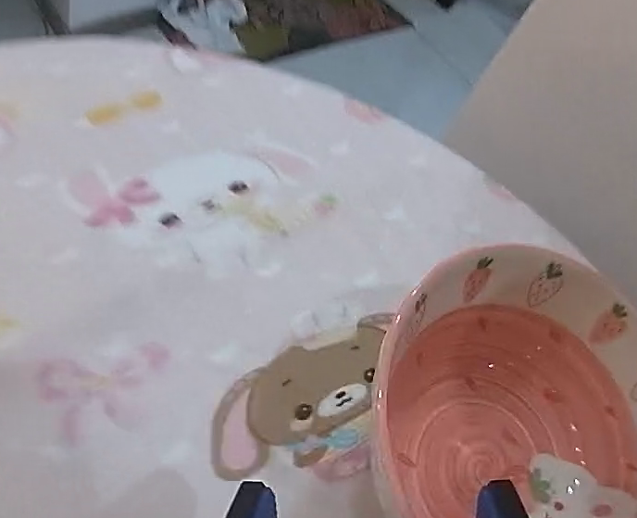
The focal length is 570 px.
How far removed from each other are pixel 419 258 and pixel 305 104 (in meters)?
0.098

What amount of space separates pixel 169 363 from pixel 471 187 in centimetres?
17.0

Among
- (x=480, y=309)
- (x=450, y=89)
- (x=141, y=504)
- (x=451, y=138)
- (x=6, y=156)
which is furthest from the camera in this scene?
(x=450, y=89)

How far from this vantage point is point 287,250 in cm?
22.5

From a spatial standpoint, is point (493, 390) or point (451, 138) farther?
point (451, 138)

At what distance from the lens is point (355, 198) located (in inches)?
9.84

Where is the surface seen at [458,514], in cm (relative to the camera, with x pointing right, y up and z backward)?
(4.6, -8.4, -17.2)

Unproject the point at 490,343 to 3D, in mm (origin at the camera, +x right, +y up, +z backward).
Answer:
(62, -30, -198)

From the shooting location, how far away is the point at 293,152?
0.256 metres

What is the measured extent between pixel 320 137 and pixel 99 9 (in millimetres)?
1262

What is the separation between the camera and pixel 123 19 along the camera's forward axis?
132.4cm

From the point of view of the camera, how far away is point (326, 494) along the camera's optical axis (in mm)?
175

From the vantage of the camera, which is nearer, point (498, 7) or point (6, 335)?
point (6, 335)

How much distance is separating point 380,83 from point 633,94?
122.0cm

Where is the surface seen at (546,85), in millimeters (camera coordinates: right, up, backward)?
(166, 135, -389)

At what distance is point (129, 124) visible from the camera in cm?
24.1

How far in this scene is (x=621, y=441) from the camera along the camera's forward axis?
17.8 centimetres

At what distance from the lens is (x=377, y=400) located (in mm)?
134

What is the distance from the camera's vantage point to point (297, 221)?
0.234 meters

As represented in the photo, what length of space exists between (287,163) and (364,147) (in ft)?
0.136

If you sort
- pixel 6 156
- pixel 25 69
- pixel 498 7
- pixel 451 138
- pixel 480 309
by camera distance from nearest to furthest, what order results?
1. pixel 480 309
2. pixel 6 156
3. pixel 25 69
4. pixel 451 138
5. pixel 498 7

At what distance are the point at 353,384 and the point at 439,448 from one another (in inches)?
1.53
